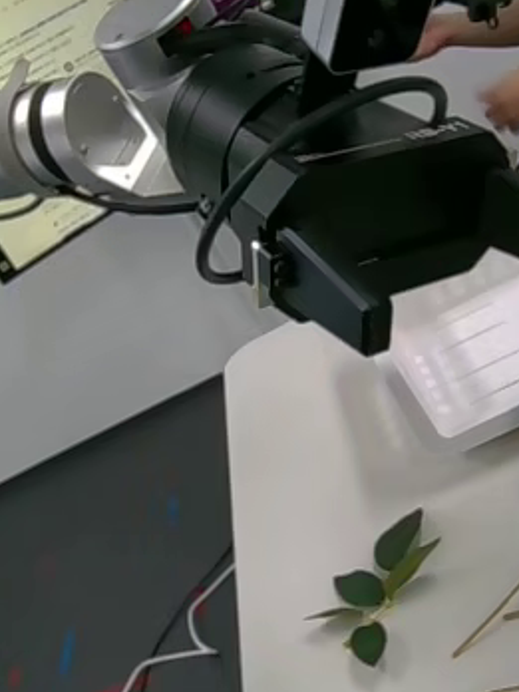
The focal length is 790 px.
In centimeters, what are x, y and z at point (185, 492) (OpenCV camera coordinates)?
(-21.7, 43.3, 229.3)

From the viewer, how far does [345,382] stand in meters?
0.890

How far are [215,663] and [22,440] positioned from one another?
1452 mm

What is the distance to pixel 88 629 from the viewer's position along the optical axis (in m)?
1.986

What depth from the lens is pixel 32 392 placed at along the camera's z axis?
2760 millimetres

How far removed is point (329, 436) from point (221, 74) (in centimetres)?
50.4

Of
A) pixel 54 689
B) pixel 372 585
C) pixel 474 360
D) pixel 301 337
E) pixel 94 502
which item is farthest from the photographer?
pixel 94 502

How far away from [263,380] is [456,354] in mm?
273

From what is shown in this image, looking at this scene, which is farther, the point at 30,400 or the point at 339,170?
the point at 30,400

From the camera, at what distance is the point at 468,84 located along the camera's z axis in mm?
2481

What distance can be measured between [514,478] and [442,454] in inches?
2.42

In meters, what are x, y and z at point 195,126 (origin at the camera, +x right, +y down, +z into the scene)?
(-0.030, -0.103, 0.374)

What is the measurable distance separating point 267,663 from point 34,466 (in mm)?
2471

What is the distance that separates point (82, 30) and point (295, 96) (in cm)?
174.5

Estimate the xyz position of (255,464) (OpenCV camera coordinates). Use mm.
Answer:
(-4, 130, 848)

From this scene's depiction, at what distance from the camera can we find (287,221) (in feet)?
0.973

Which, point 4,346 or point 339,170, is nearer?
point 339,170

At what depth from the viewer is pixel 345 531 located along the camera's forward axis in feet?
2.250

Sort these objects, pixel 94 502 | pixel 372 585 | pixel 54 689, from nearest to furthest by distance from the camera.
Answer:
pixel 372 585, pixel 54 689, pixel 94 502

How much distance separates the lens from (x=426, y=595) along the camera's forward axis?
0.582 m

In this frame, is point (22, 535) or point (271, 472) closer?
point (271, 472)

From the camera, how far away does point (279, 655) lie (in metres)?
0.607

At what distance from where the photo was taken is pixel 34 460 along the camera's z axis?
290.2 centimetres
